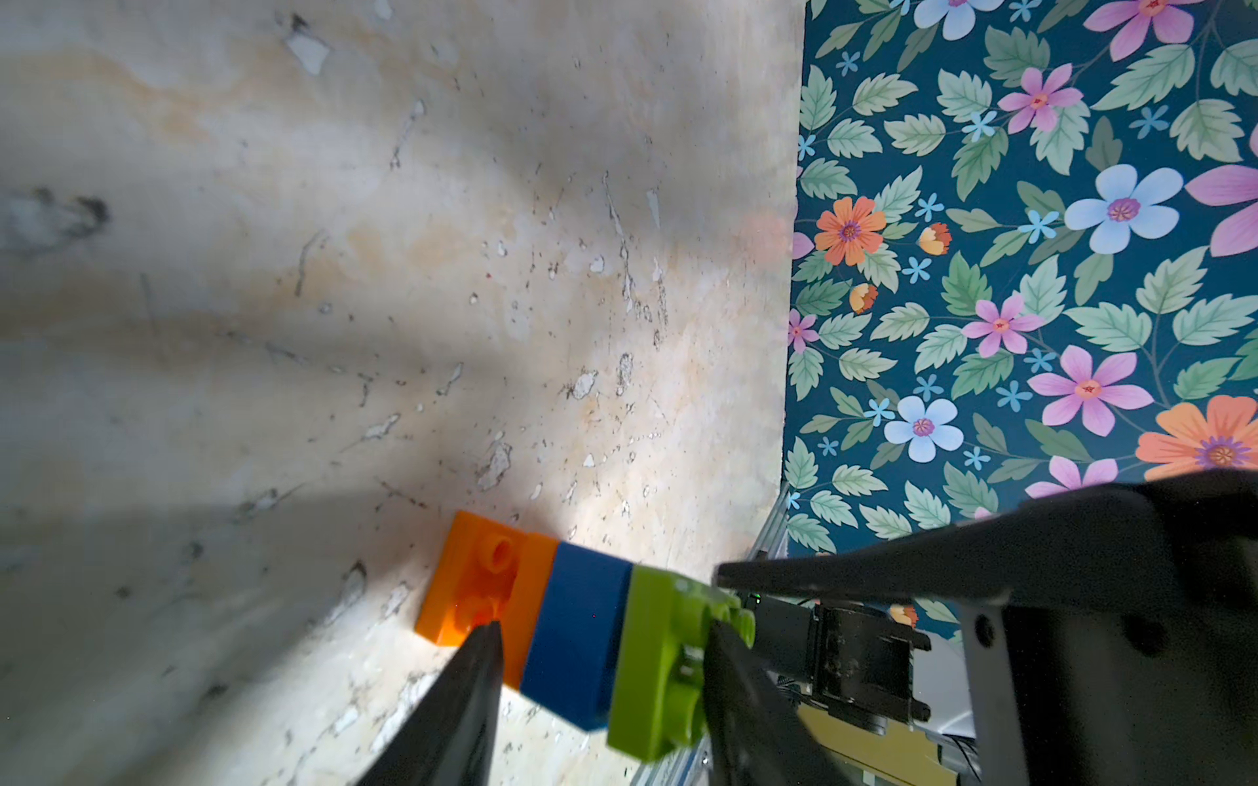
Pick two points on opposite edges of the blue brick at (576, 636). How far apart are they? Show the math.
Actual size ≈ 2.0 cm
Endpoints: (536, 627), (618, 646)
Size in pixels = √((618 - 536)² + (646 - 627)²) = 84 px
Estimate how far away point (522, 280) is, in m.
0.143
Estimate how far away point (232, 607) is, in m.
0.082
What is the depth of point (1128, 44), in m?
0.474
